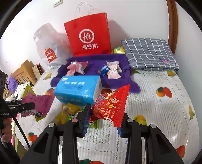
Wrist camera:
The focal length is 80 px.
need distance the red paper bag at (88, 36) to the surface at (140, 111)
Tell me briefly.
Best guess: 40.6 cm.
does the red snack packet at (111, 103) exceed 5 cm in distance from the camera
Write 1 for yes and 0 for no.
1
Nearer to camera: the fruit-print cover at (157, 107), or the grey checked cloth at (149, 53)? Tell me briefly.
The closer one is the fruit-print cover.
Determine whether the purple towel at (93, 60) or the red paper bag at (88, 36) is closer to the camera. Tell me briefly.
The red paper bag, it seems.
Distance from camera to the surface at (158, 51): does it exceed 66 cm? Write 1 for yes and 0 for no.
0
Of the two, the surface at (140, 111) and the surface at (60, 102), which is closest to the camera? Tell me briefly.
Closer: the surface at (140, 111)
The surface at (112, 53) further away than the surface at (112, 88)? Write 1 for yes and 0 for no.
1
What's the distance to the surface at (103, 151) from the camera position? Tell me briefly.
Around 14.0 cm.
